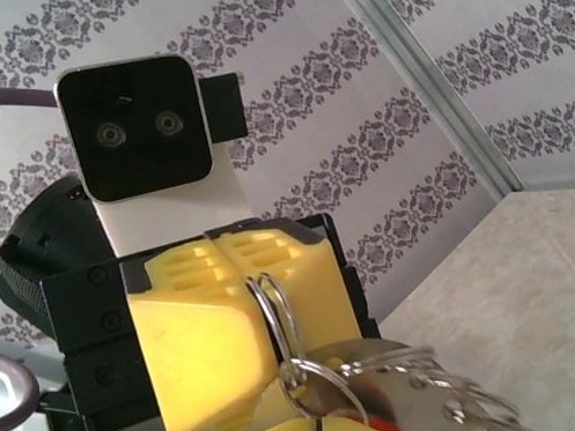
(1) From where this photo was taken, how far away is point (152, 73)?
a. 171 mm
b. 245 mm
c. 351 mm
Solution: a. 171 mm
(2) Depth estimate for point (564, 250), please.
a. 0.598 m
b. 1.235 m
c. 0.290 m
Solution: a. 0.598 m
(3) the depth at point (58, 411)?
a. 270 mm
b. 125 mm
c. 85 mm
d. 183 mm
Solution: a. 270 mm
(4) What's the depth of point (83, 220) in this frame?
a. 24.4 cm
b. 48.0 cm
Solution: a. 24.4 cm
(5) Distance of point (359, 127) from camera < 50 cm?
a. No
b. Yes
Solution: a. No
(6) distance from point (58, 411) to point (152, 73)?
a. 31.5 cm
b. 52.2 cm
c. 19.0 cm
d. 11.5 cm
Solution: c. 19.0 cm
